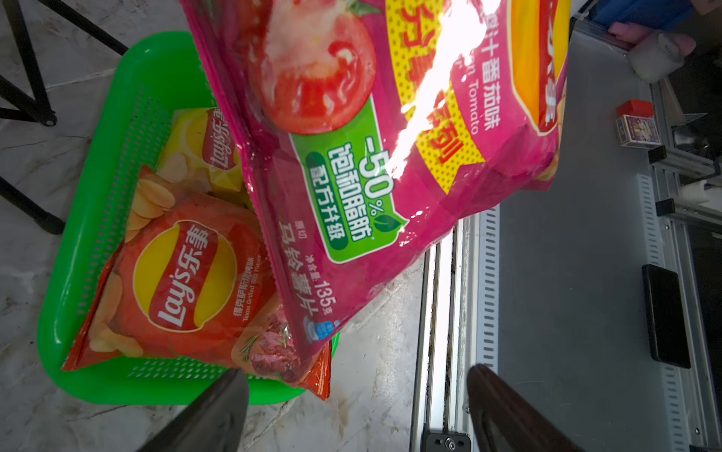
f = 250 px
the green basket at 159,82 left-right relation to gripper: left
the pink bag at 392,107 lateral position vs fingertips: 1.3 centimeters right
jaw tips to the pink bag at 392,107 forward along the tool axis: 4.2 centimeters
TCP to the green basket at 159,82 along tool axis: 28.2 centimeters
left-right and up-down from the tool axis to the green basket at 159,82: 23.6 centimeters left and 10.1 centimeters up
